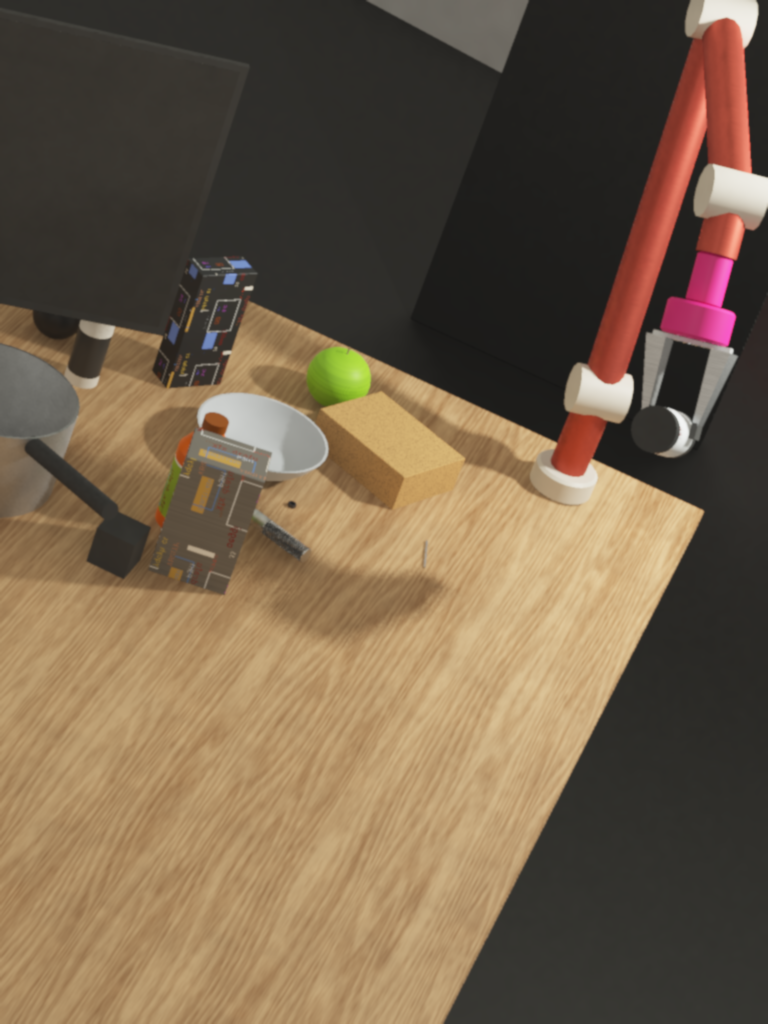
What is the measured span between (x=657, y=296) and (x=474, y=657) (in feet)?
6.576

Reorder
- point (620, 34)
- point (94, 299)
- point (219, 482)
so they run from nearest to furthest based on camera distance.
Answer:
point (219, 482), point (94, 299), point (620, 34)

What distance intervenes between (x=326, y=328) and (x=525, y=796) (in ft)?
7.368

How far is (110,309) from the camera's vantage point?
3.684 m

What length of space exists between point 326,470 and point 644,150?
172.6 cm

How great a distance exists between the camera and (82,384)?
3.786 meters

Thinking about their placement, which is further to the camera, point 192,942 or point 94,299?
point 94,299

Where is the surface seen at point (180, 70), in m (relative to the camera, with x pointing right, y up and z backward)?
(-0.235, 0.509, -3.509)

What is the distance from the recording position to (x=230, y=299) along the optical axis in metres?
3.812

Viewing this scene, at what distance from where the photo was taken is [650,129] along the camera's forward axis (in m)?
5.326

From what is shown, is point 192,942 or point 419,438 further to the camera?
point 419,438

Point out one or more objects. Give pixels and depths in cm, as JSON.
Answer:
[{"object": "box", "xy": [388, 450], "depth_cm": 379.6}]

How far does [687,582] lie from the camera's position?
5.195 metres

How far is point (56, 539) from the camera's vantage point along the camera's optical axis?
3.508 metres

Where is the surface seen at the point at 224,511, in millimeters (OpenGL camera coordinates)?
(-181, 1, -3461)

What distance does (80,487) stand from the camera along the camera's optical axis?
3371 millimetres

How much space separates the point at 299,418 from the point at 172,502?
15.58 inches

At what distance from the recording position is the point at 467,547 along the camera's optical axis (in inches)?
148.32
